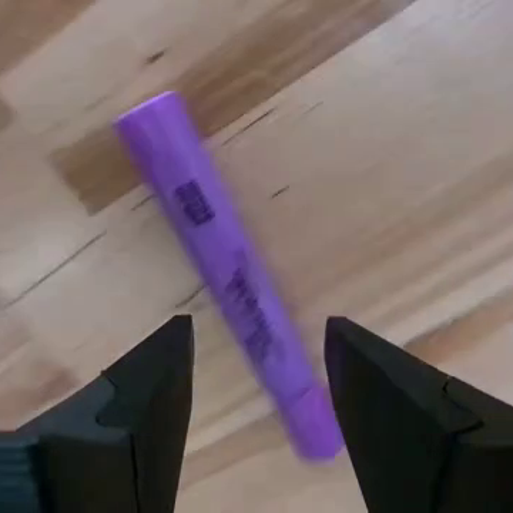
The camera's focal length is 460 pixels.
Along the approach direction, how far must the gripper still advance to reach the purple marker at column 224, row 274?
=> about 20 mm
Are the gripper and the purple marker at column 224, row 274 aligned to within 30 mm?
=> yep
